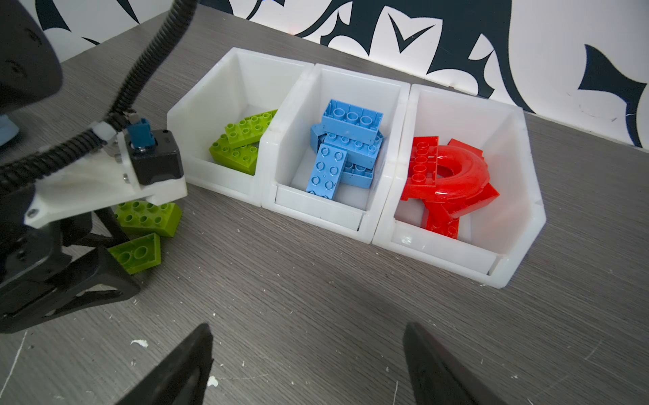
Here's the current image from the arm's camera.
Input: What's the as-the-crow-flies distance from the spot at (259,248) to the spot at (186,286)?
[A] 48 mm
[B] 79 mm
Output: B
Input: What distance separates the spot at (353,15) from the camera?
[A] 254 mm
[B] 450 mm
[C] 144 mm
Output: B
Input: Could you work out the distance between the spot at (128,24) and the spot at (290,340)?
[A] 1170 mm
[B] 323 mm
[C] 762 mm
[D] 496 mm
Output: C
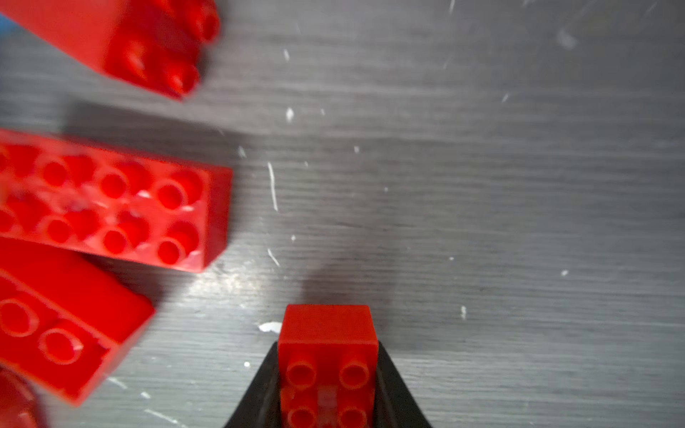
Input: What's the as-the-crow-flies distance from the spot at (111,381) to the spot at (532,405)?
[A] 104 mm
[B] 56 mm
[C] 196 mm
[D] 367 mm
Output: C
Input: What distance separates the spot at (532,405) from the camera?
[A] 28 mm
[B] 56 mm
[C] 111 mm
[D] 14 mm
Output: C
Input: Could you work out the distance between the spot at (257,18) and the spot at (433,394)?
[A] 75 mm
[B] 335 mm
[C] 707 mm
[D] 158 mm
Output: D
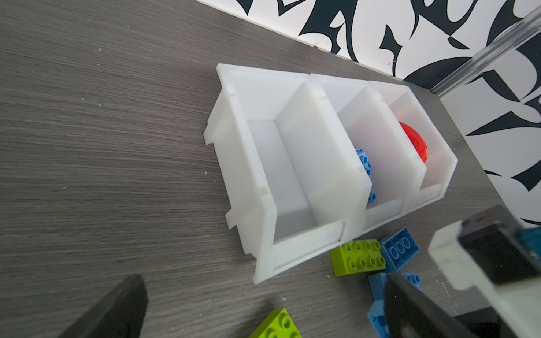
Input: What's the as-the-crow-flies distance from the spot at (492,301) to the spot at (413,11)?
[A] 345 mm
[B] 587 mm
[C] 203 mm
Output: B
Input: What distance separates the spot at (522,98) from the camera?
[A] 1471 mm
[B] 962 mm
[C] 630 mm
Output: C
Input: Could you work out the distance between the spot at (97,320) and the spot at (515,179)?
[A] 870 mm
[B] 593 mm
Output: A
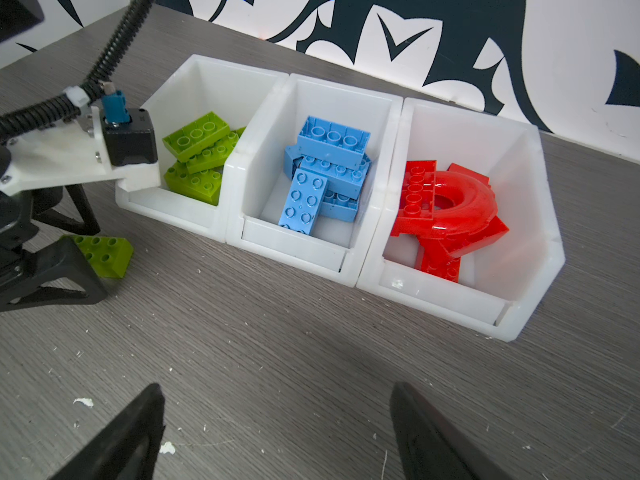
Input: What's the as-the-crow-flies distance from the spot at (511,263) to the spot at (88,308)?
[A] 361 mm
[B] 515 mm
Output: A
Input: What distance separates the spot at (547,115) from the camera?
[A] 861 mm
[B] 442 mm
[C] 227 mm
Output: B
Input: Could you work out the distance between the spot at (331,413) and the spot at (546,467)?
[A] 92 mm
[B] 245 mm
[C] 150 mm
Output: C
